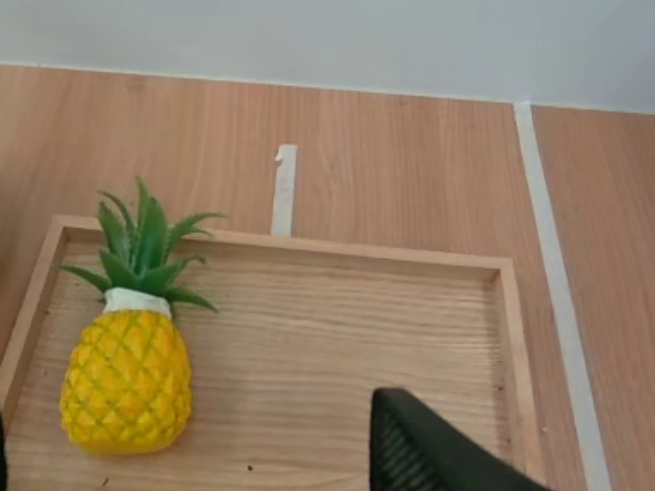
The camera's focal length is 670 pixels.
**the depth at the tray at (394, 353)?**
13.9 inches.

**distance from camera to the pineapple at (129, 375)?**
10.6 inches.

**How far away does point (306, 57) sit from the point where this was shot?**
17.8 inches.

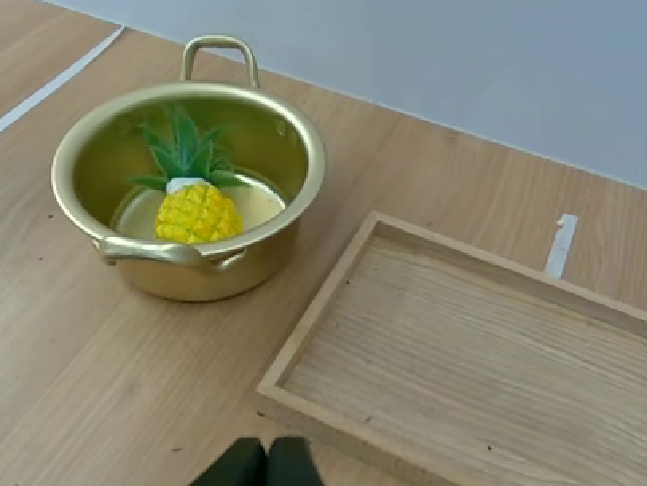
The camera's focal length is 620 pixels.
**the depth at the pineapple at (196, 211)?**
14.6 inches.

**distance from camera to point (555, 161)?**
19.9 inches.

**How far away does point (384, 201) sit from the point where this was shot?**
18.4 inches.

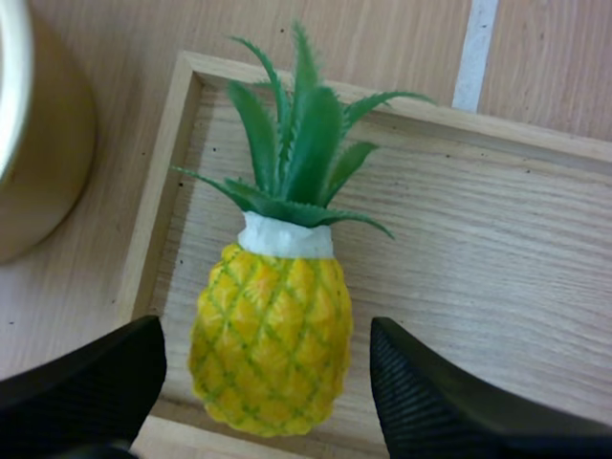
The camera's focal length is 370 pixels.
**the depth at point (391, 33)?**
7.0 inches.

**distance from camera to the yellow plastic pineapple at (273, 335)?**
4.3 inches.

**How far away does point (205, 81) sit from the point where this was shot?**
6.4 inches.

